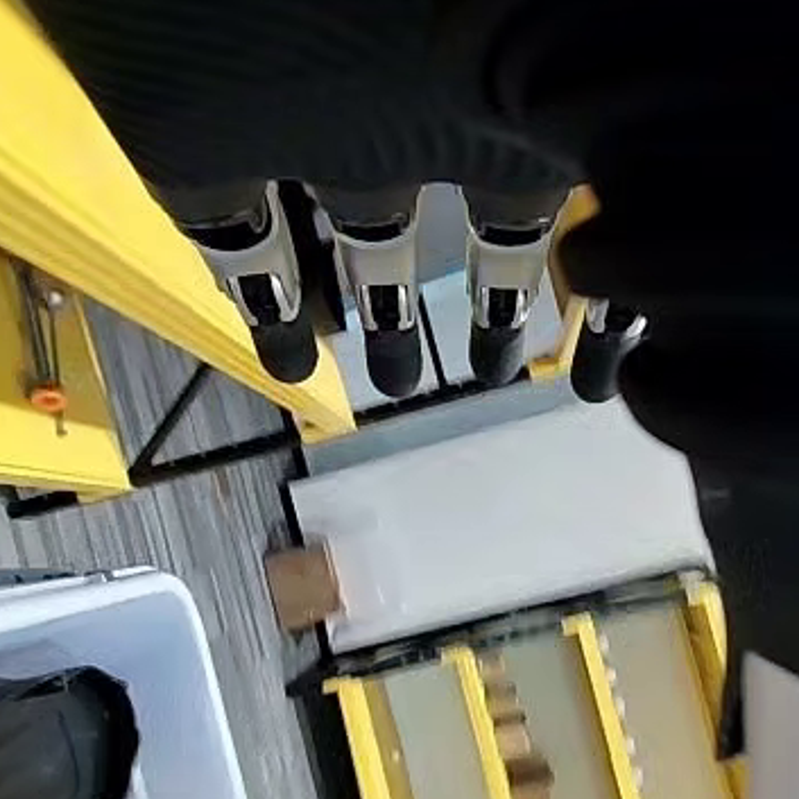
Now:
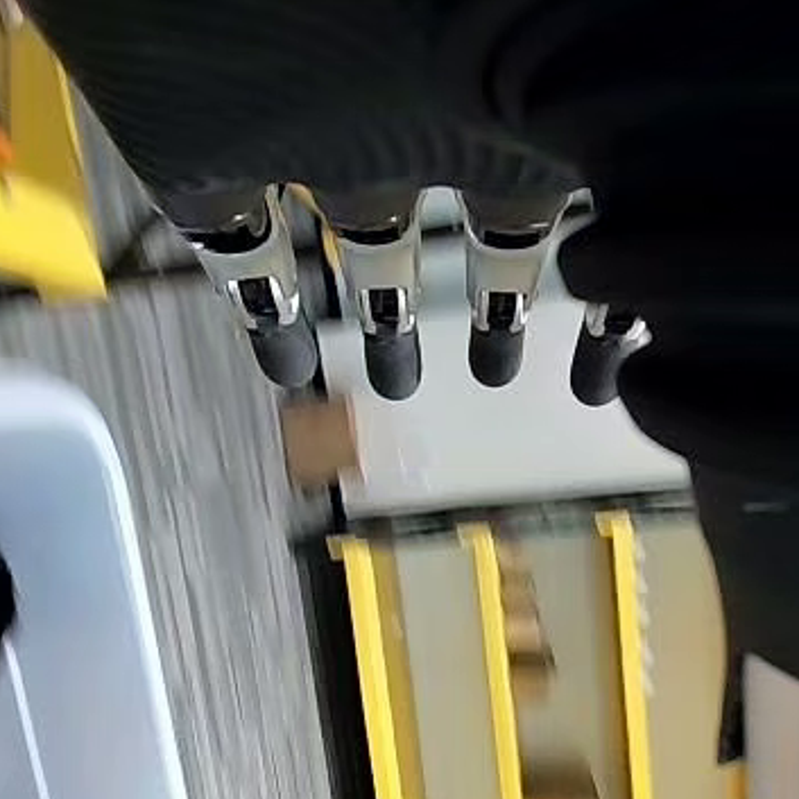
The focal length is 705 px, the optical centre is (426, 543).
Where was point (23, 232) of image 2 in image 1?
[73, 457]
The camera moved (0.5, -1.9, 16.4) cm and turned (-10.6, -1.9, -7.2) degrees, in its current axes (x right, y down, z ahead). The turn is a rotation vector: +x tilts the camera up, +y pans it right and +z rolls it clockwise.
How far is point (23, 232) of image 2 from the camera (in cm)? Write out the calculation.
In image 1: (73, 457)
Lens distortion: small
With the camera's turn undone = (73, 457) rotated by (10.6, 1.9, 7.2) degrees = (108, 278)
Disparity in x = 108 - 23 = 85 px
Pixels from centre = 108 - 426 = -318 px
Depth = (focal length · move right - pixels from centre · move ahead) / disparity = (705 · 0.5 - (-318) · 16.4) / 85 = (352.5 - (-5215.2)) / 85 = 5567.7 / 85 = 65.5 cm
